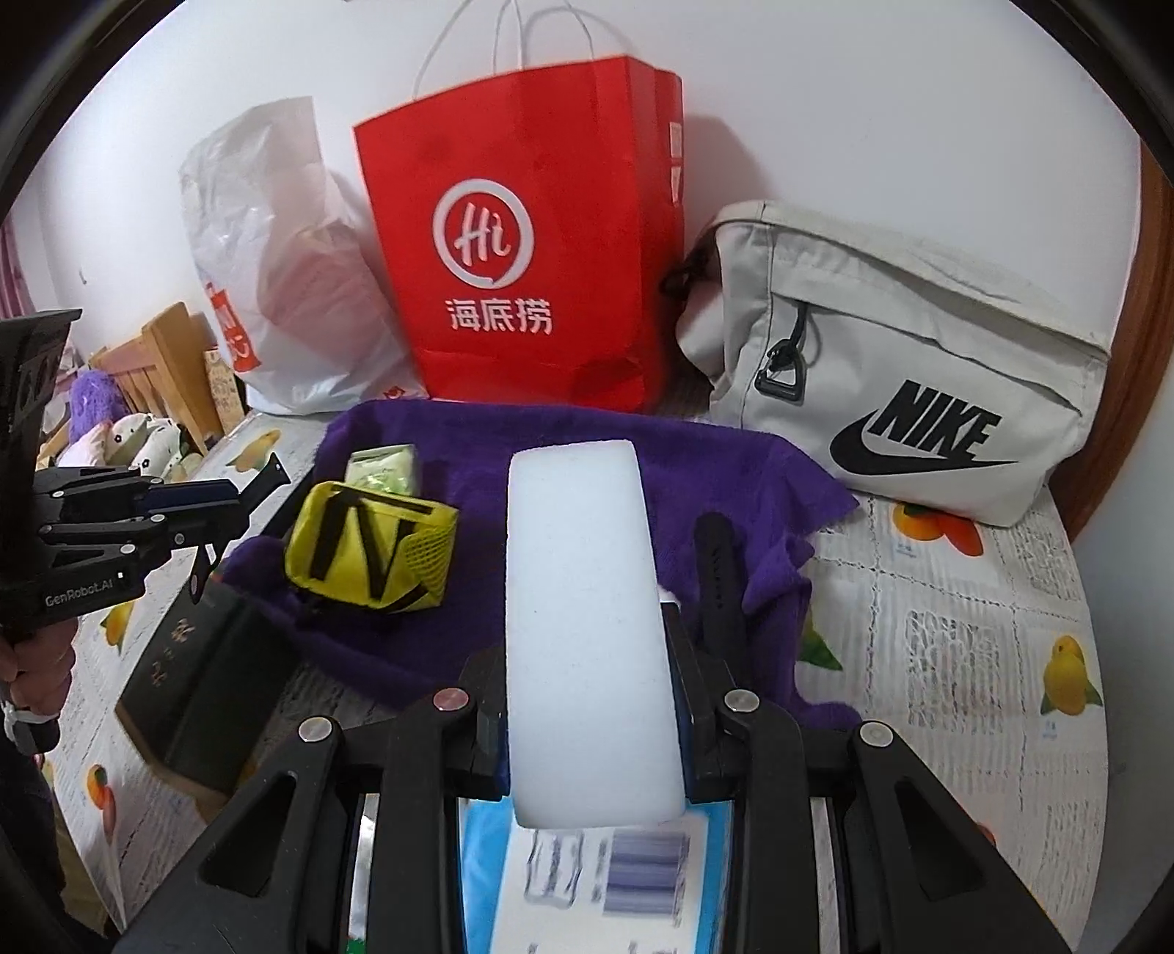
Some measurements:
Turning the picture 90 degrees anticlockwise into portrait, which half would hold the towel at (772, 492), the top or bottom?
Top.
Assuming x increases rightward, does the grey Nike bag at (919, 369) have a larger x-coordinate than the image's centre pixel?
Yes.
